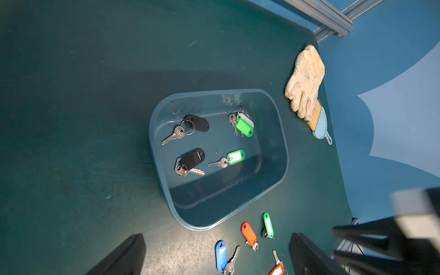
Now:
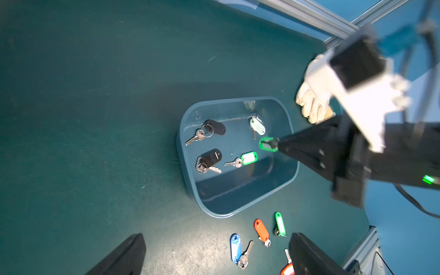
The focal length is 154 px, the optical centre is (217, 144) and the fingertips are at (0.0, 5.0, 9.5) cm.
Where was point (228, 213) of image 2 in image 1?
[210, 225]
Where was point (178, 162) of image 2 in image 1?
[152, 165]
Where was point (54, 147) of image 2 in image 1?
out of view
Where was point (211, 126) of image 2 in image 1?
[192, 122]
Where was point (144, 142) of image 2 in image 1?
[108, 142]
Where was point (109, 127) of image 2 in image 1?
[59, 124]
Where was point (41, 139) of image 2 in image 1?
out of view
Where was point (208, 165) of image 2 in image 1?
[189, 167]
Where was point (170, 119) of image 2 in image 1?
[142, 114]
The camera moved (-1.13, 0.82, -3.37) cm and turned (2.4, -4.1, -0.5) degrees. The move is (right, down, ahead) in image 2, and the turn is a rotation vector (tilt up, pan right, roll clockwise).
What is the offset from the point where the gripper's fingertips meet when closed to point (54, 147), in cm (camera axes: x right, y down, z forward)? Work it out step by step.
In image 1: out of view, so can't triangulate
Estimated depth ≈ 19.1 cm
Right of the camera = (x − centre x) × depth / focal length = (54 − 217) × 19.1 / 154 = -20.2 cm
Down from the camera = (y − centre y) × depth / focal length = (147 − 144) × 19.1 / 154 = 0.4 cm
From the fingertips = (right, down, depth) − fingertips = (-20.2, 0.4, 19.1) − (0.0, 5.0, 9.5) = (-20.2, -4.6, 9.6) cm
Between the fingers? no
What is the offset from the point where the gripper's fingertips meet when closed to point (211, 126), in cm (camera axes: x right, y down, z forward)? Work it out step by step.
In image 1: (192, 122)
Lens distortion: small
Without the rotation = (192, 122) rotated by (-2.4, 4.1, 0.5) degrees = (203, 129)
Shift in x = 203 − 211 = -8 px, too small to triangulate
Estimated depth ≈ 29.6 cm
Right of the camera ≈ -1.3 cm
Down from the camera ≈ -3.3 cm
From the fingertips = (right, down, depth) − fingertips = (-1.3, -3.3, 29.6) − (0.0, 5.0, 9.5) = (-1.3, -8.3, 20.1) cm
Between the fingers? no
